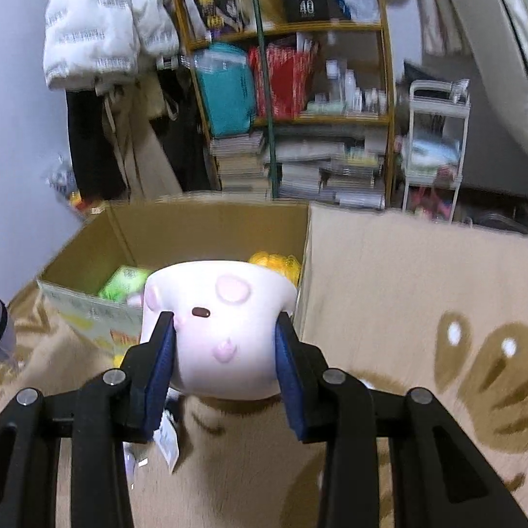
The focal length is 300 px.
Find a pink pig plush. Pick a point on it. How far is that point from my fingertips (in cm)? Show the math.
Where the fingertips would meet: at (225, 326), depth ≈ 12.9 cm
Pink pig plush: at (226, 306), depth ≈ 11.3 cm
Ahead = object depth - fingertip depth = 11.3 - 12.9 = -1.6 cm
Right of the fingertips ≈ 0.0 cm
Down from the fingertips ≈ -1.3 cm
Straight-line distance = √(ahead² + right² + down²) = √((-1.6)² + 0.0² + (-1.3)²) = 2.1 cm
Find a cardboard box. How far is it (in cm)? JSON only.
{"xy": [153, 235], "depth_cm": 35.9}
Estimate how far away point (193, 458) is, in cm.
20.8
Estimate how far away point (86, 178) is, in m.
1.029
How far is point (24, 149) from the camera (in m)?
0.963
